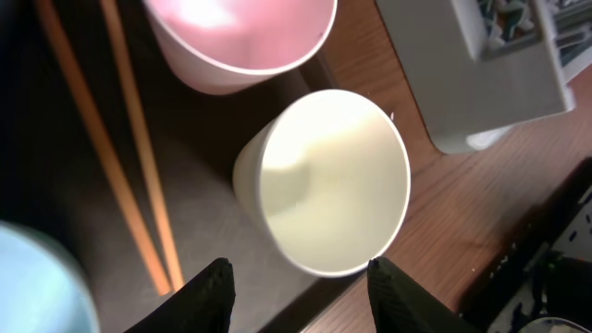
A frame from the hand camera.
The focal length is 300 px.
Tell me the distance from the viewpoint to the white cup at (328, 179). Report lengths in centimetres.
18.8 cm.
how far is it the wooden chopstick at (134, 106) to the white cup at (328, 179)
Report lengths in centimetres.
12.0 cm.
